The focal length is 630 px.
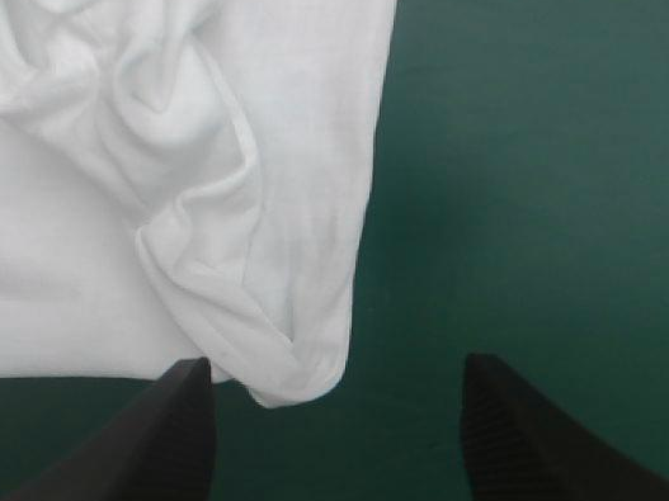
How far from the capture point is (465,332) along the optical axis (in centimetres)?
20.8

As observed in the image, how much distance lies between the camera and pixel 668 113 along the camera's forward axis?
7.48 inches

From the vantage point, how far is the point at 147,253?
18.5cm

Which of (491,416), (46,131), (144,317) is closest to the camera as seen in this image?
(491,416)

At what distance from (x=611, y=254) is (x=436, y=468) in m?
0.093

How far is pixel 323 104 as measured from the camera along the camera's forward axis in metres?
0.188

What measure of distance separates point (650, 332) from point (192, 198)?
6.00 inches

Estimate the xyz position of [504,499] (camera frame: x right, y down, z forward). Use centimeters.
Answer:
(2.6, 3.8, 9.9)

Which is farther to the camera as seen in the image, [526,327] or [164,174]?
[526,327]

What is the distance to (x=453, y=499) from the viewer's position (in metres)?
0.222

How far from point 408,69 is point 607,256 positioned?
86mm

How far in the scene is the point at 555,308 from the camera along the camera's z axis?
205 millimetres

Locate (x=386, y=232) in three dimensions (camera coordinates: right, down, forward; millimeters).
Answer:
(17, -6, 201)

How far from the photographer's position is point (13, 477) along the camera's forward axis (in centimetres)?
22.5

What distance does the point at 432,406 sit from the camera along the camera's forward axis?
0.214m

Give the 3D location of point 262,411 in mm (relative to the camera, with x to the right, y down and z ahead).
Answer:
(-25, 55, 217)

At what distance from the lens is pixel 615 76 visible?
7.40 inches

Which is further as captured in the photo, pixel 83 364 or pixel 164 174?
pixel 83 364

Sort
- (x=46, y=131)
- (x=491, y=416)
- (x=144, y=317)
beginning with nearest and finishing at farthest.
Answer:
(x=491, y=416), (x=46, y=131), (x=144, y=317)

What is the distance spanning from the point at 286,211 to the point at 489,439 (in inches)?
4.31

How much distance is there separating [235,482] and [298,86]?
0.138 metres

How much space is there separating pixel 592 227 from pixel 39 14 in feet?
0.567

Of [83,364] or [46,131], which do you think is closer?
[46,131]
